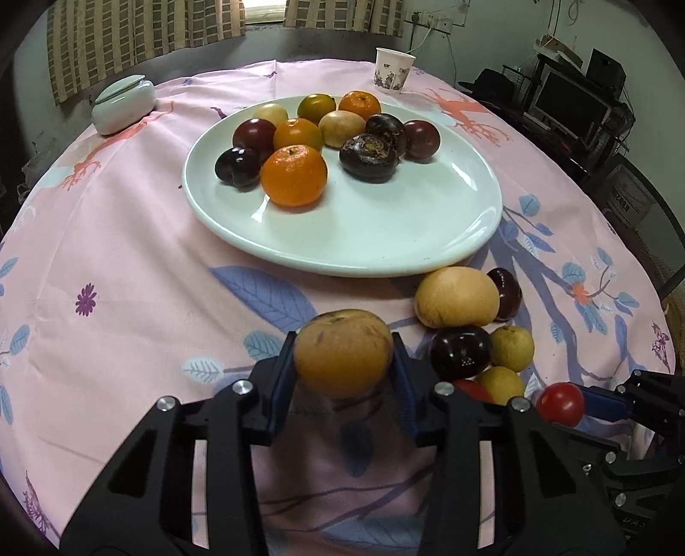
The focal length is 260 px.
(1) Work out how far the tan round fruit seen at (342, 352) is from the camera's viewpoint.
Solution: Approx. 9.3 centimetres
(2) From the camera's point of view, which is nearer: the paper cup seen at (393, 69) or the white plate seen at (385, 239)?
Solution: The white plate
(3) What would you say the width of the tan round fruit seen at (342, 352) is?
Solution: Approx. 3.9 centimetres
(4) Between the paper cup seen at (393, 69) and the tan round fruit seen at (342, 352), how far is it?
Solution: Approx. 46.7 centimetres
